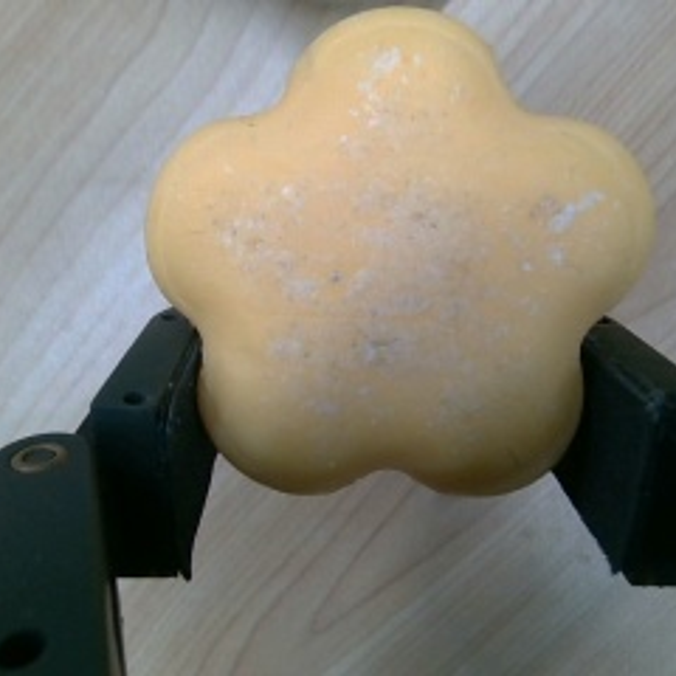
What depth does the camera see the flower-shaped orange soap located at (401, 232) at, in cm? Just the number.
6.0

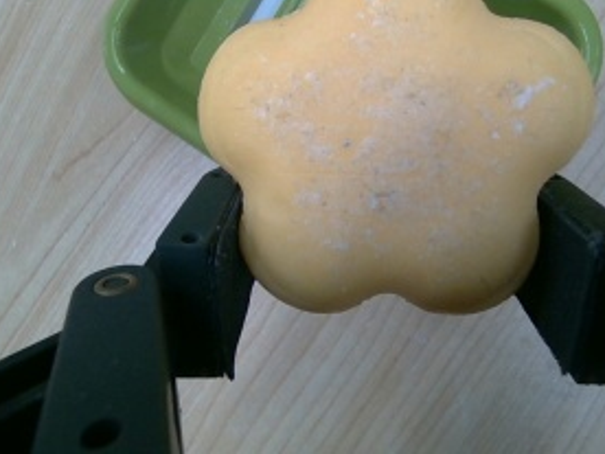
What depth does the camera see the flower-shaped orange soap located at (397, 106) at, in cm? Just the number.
6.0

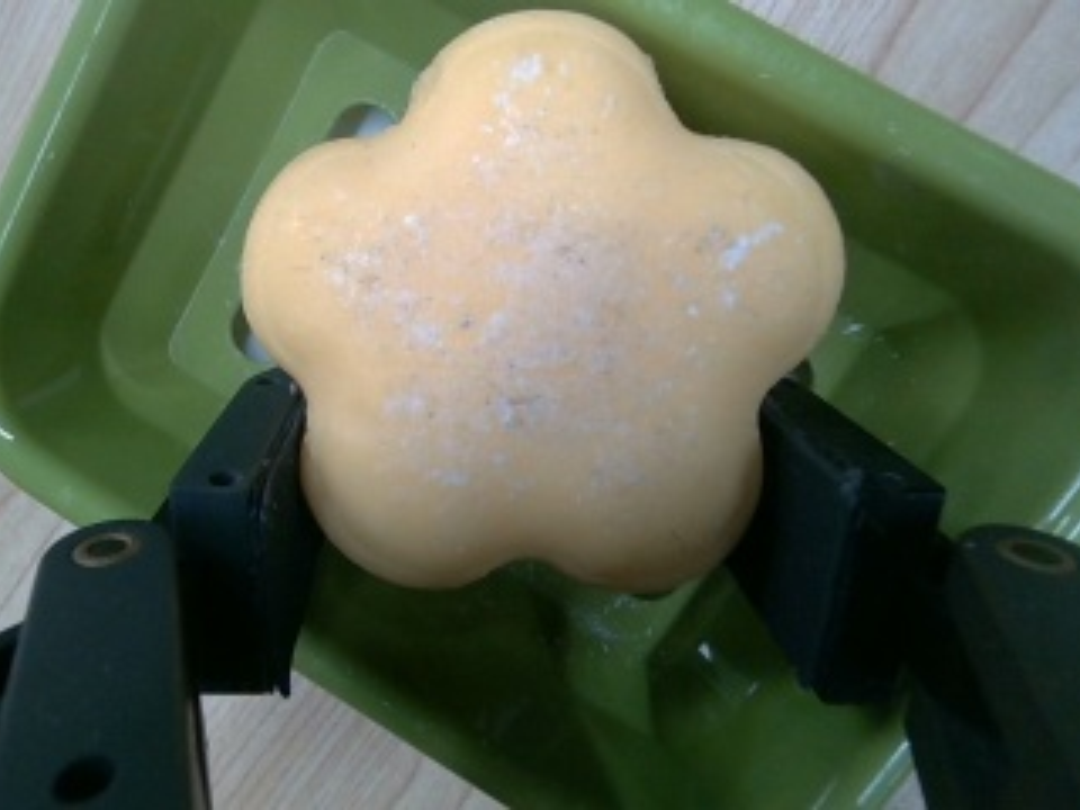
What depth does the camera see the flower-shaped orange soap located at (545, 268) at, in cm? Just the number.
6.1

